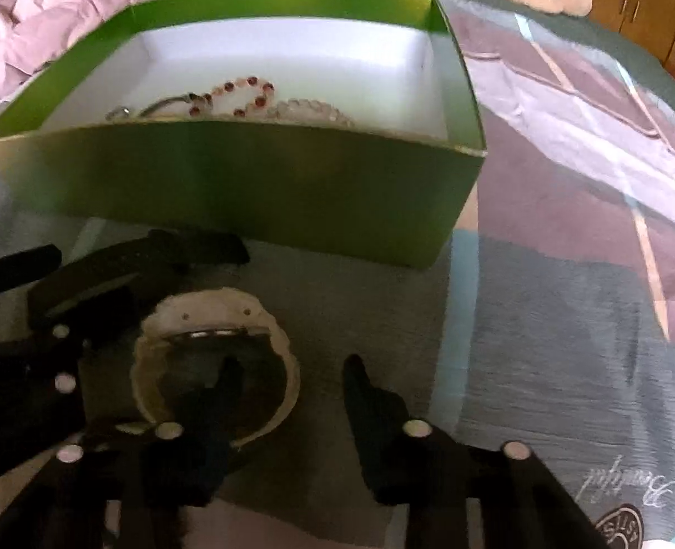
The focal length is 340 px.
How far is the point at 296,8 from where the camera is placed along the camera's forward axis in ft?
0.70

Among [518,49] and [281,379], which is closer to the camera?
[281,379]

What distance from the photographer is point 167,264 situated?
13.5 centimetres

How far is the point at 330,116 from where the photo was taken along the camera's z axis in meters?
0.20

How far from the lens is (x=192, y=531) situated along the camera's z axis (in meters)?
0.10

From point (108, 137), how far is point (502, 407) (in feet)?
0.65

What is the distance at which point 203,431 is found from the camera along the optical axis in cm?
7.1

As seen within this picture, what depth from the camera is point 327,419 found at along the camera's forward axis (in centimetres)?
12.5

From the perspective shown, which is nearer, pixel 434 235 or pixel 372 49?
pixel 434 235

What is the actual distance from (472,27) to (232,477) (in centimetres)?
49.5

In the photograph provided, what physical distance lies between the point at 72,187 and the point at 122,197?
0.115 feet

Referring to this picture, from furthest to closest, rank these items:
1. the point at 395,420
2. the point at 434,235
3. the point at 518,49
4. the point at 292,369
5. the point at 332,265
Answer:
1. the point at 518,49
2. the point at 332,265
3. the point at 434,235
4. the point at 292,369
5. the point at 395,420

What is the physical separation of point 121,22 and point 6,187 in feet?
0.59

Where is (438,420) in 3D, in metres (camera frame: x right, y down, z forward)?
(0.043, 0.059, 0.126)

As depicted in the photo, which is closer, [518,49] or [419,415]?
[419,415]

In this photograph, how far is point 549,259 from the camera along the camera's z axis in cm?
16.4

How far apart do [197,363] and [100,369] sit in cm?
5.2

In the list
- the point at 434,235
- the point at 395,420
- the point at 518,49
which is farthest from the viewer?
the point at 518,49

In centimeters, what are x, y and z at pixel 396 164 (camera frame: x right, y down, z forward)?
(1.9, -3.4, 10.3)

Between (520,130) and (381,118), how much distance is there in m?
0.11

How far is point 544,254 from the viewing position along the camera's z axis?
0.17 m

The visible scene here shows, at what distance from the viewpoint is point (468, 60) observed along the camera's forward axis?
0.888 feet

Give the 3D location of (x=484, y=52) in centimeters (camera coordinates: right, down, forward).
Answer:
(16.7, -23.6, 28.7)
